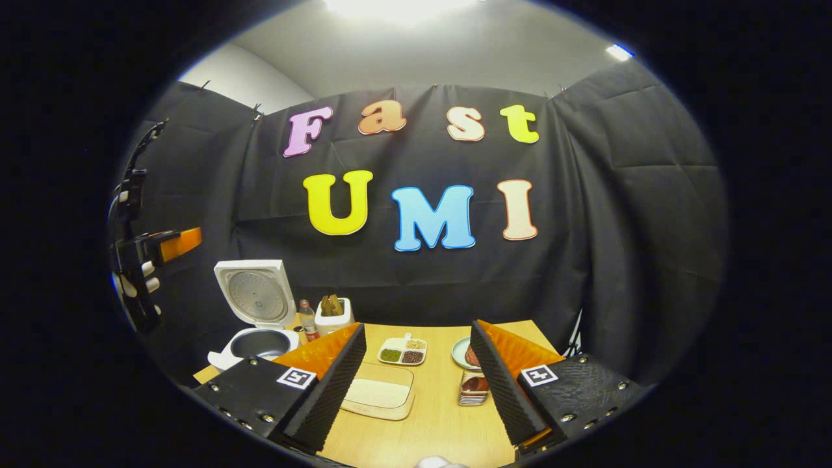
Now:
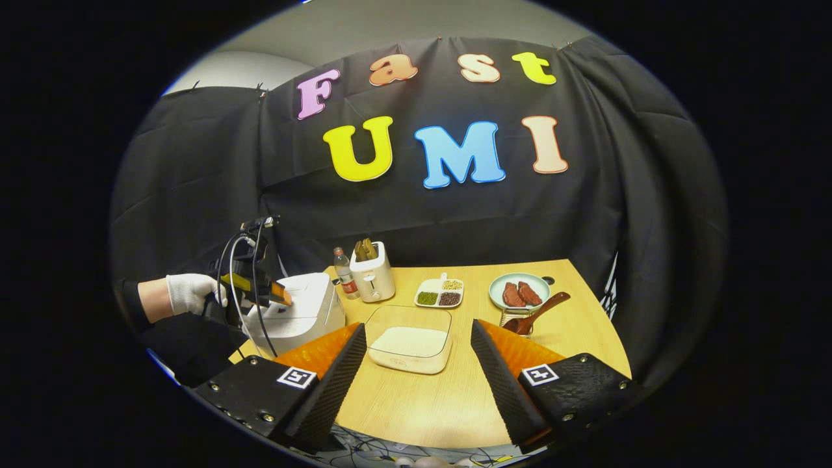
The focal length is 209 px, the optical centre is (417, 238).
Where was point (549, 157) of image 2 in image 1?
[519, 223]
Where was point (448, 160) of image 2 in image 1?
[421, 224]
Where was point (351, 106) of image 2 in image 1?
[336, 154]
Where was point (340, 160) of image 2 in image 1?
[316, 211]
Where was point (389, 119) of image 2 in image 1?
[369, 175]
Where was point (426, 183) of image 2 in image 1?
[397, 246]
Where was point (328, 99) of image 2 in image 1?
[316, 140]
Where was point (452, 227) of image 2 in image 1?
[418, 288]
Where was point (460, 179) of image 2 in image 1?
[431, 244]
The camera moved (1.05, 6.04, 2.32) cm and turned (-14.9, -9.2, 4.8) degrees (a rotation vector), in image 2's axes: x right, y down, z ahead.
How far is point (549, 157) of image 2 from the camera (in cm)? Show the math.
In image 1: (519, 223)
Lens distortion: too large to triangulate
Depth by eye ≈ 69.1 cm
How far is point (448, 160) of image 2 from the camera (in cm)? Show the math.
In image 1: (421, 224)
Lens distortion: too large to triangulate
Depth by eye ≈ 77.8 cm
